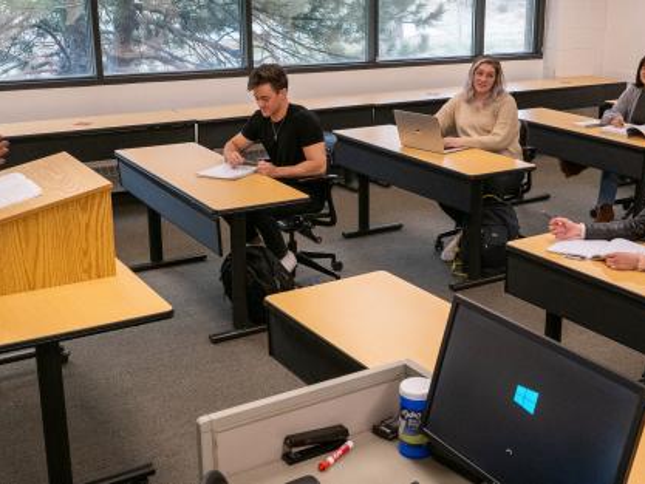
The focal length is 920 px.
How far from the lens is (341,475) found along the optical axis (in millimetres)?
1925

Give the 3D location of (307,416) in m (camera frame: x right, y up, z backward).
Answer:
(-0.03, -0.37, -1.97)

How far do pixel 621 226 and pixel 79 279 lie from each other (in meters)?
1.95

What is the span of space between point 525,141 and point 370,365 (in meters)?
3.64

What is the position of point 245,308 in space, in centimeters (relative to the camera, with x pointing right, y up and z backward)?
(-36, -31, -443)

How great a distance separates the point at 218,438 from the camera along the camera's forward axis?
1.87 m

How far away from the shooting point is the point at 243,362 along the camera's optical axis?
4121 millimetres

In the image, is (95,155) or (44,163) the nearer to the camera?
(44,163)

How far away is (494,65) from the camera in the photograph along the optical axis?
523 cm

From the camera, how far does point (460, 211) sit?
16.7 ft

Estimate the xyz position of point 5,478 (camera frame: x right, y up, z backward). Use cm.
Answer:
(-106, -80, -324)

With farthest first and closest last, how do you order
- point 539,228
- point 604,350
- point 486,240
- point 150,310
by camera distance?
1. point 539,228
2. point 486,240
3. point 604,350
4. point 150,310

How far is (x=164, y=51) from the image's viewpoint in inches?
271

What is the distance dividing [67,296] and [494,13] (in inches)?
240

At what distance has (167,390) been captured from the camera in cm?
387

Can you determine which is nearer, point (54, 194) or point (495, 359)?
point (495, 359)

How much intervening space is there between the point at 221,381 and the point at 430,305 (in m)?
1.42

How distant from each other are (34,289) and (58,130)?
10.3ft

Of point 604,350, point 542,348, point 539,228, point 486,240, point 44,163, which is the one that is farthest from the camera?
point 539,228

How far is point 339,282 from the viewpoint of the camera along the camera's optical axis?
10.0ft

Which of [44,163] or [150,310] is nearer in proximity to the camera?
[150,310]

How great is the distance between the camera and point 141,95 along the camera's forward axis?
6.79 metres

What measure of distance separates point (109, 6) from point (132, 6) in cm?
17
